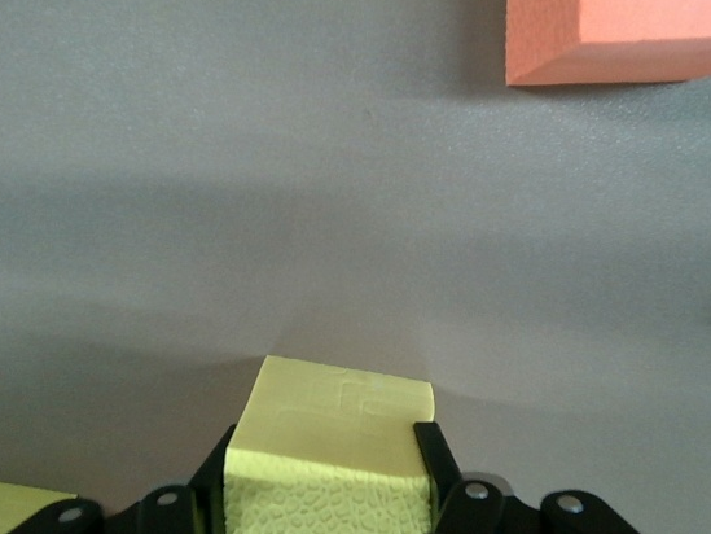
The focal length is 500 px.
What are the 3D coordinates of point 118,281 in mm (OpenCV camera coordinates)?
(-84, 5, 180)

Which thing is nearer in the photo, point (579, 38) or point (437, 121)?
point (579, 38)

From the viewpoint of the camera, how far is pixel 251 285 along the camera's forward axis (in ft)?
0.586

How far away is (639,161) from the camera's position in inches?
6.57

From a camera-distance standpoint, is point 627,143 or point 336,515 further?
point 627,143

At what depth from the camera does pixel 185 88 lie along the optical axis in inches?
6.55

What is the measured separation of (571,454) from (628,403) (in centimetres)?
2.9

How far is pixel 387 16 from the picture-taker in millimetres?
159

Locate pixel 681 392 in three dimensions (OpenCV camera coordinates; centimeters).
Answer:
(12.2, 4.7, 18.3)

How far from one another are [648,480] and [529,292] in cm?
9.1

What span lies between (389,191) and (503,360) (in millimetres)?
75

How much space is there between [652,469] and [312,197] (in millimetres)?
165

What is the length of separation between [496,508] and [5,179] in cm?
18.4

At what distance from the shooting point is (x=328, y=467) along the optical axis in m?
0.122

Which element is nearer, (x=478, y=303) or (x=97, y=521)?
(x=97, y=521)

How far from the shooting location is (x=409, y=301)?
0.586 ft

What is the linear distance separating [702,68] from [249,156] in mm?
139

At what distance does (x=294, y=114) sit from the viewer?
0.547 ft

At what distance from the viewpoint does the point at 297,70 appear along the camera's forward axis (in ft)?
0.537

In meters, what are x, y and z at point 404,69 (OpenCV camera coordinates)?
(0.016, -0.064, 0.162)

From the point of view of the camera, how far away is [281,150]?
0.555 feet
